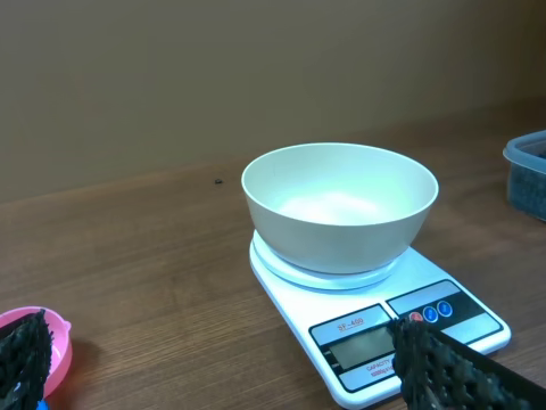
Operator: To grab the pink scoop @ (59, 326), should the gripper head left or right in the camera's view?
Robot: left
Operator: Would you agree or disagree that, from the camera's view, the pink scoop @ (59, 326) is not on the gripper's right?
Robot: agree
